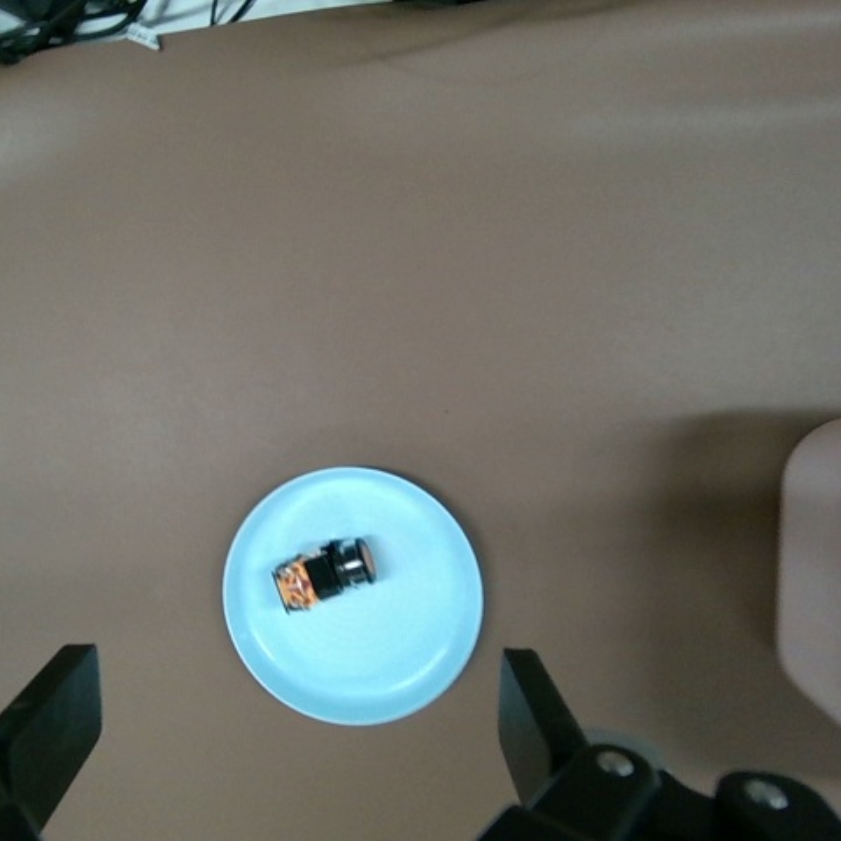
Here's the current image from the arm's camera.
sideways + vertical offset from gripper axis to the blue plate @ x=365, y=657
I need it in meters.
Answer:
right: 0.027 metres, down: 0.134 metres
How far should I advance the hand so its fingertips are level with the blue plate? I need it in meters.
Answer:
roughly 0.321 metres
